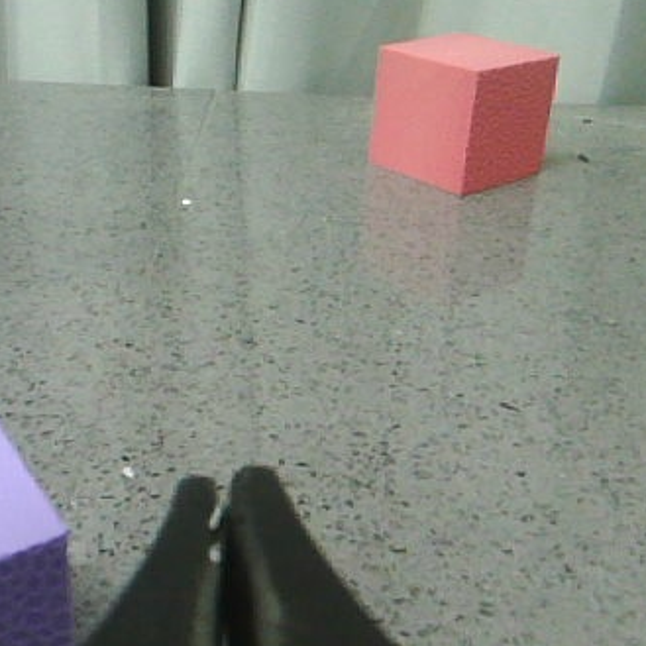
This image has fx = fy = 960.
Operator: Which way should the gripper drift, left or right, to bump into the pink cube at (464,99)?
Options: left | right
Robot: right
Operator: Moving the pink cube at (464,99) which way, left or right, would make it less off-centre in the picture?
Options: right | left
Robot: left
